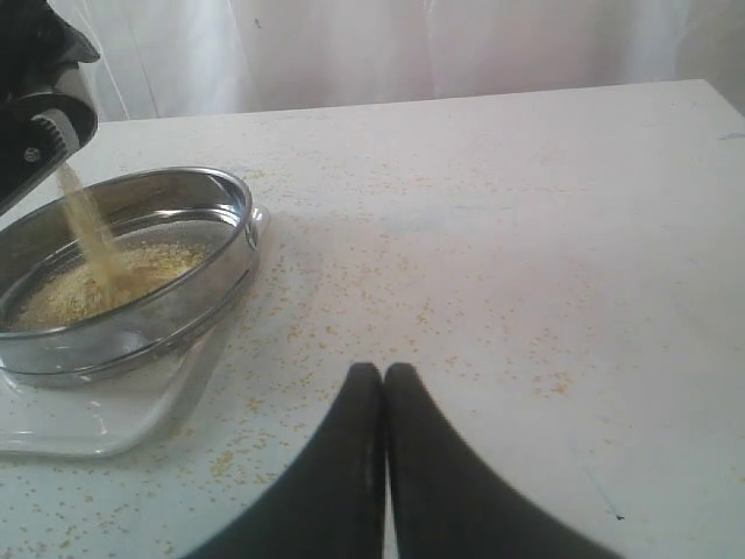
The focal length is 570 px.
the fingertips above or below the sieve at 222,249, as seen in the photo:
Below
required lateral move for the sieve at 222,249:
Left
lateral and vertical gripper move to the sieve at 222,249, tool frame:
Left: 9.4 cm and down: 5.2 cm
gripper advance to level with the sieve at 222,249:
24.9 cm
